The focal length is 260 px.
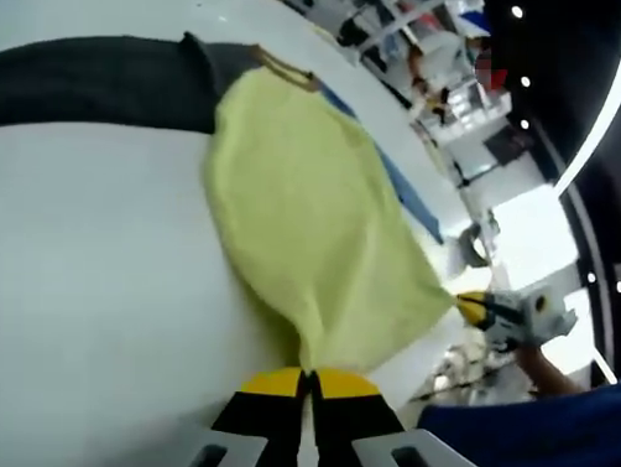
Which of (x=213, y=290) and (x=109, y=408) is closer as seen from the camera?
(x=109, y=408)

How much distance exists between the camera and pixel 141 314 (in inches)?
4.30

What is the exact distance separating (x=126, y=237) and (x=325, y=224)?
0.550ft

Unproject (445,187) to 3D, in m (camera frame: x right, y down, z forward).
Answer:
(0.659, -0.233, 1.155)

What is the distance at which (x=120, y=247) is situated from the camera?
11.4cm

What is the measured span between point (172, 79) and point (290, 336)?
0.770 ft

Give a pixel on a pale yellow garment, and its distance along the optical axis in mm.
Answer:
[307, 222], 224 mm

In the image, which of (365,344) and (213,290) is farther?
(365,344)

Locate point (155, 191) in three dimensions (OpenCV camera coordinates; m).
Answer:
(-0.096, -0.028, 0.143)

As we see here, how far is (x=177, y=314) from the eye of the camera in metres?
0.124

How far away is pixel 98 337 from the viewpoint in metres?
0.087

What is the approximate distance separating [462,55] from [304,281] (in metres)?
1.858

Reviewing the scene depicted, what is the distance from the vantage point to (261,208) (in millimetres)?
193

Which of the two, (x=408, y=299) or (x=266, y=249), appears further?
(x=408, y=299)

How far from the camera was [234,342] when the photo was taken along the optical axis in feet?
0.461

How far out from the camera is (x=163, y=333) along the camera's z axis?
4.47 inches

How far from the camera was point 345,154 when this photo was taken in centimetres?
35.0

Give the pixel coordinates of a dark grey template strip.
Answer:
(66,86)

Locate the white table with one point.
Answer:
(41, 315)

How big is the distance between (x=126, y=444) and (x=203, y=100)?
25.2 centimetres
